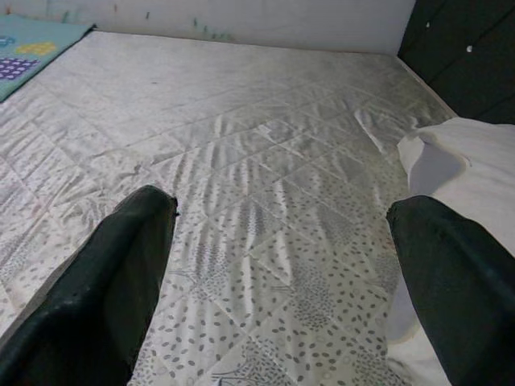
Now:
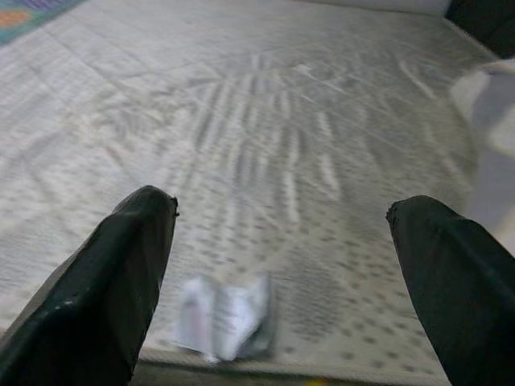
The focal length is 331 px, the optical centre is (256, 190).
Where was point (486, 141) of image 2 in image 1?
hidden
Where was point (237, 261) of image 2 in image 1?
[196, 364]
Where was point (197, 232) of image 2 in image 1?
[160, 335]
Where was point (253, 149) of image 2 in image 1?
[213, 234]
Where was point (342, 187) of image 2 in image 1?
[293, 269]
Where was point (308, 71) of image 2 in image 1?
[268, 133]
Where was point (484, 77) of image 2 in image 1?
[420, 144]
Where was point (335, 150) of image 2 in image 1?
[288, 227]
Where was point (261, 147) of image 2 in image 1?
[220, 231]
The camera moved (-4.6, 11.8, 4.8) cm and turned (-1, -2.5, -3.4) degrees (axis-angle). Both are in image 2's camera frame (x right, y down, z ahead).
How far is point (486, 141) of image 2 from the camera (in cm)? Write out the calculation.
Match in image 1: hidden, so can't triangulate
Depth by eye ≈ 43.7 cm
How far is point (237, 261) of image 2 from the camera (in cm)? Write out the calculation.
Match in image 1: (196, 364)
Lens distortion: small
Corrected for the turn = (196, 364) rotated by (1, 2.5, 3.4) degrees = (201, 352)
Disparity in y = 352 - 261 = 91 px
Pixels from centre = 352 - 190 = 162 px
Depth = (focal length · move down - pixels from centre · move ahead) / disparity = (331 · 11.8 - 162 · 4.8) / 91 = (3905.8 - 777.6) / 91 = 3128.2 / 91 = 34.4 cm
